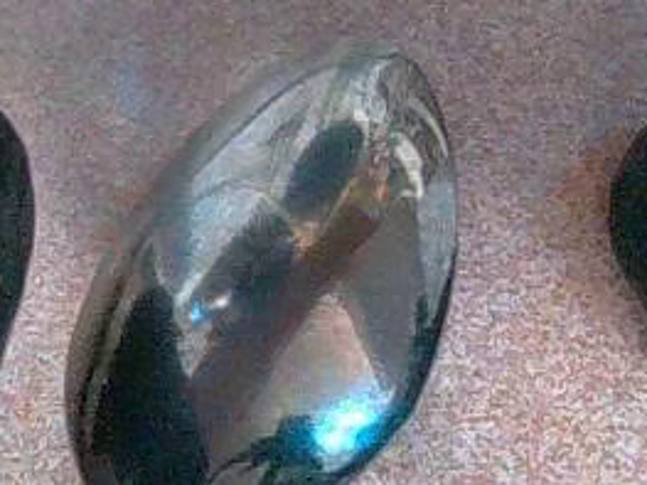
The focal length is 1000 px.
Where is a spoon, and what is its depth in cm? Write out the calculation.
Position in the image: (345, 217)
Endpoints: (102, 268), (360, 469)
Span in pixels = sqrt((360 - 102)^2 + (469 - 268)^2) = 327 px
True span: about 3.8 cm
Depth = focal length * true span / span in pixels = 1000 * 3.8 / 327 = 11.6 cm
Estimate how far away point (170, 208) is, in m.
0.117
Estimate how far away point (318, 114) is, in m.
0.114
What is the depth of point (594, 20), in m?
0.123
